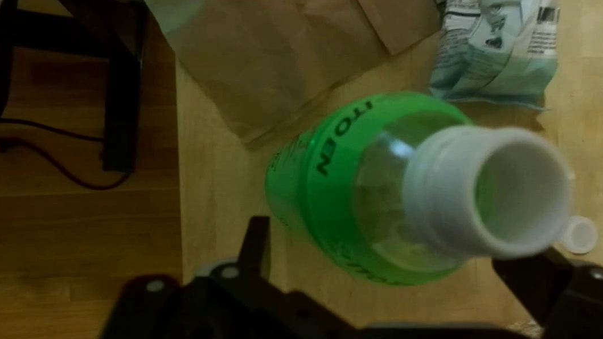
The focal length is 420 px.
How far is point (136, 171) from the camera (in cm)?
112.0
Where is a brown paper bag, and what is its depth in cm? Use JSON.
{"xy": [272, 37], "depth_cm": 26.0}
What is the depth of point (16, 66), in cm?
108.4
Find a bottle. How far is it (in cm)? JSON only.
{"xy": [419, 191], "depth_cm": 9.4}
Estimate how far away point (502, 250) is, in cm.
8.2
